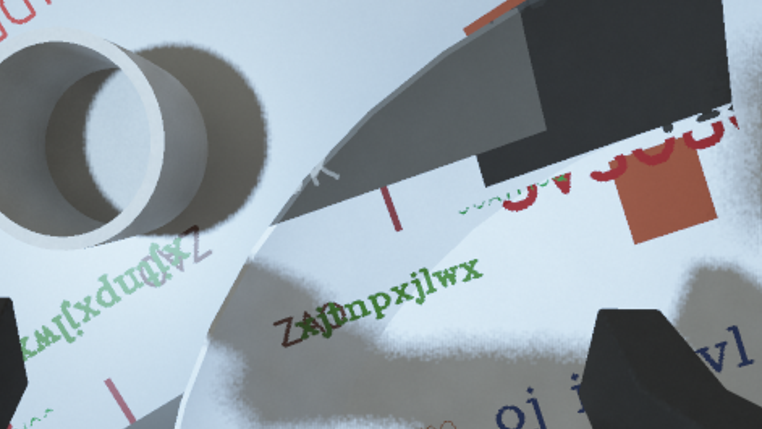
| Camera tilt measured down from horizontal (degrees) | 86° |
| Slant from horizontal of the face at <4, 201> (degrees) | 89° |
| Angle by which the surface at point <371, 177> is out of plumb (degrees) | 57° |
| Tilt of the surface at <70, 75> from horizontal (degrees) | 87° |
